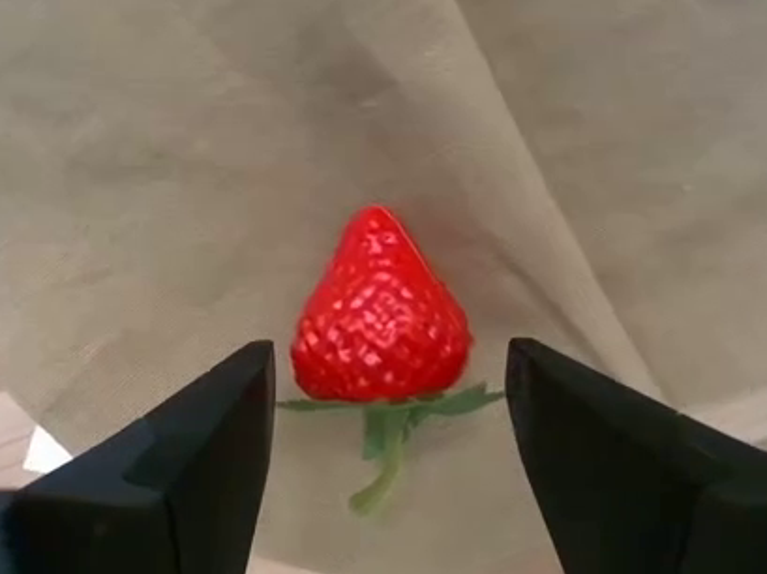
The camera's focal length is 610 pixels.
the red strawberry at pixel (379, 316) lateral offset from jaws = left: 0.4 centimetres
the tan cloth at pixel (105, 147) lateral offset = left: 4.9 centimetres
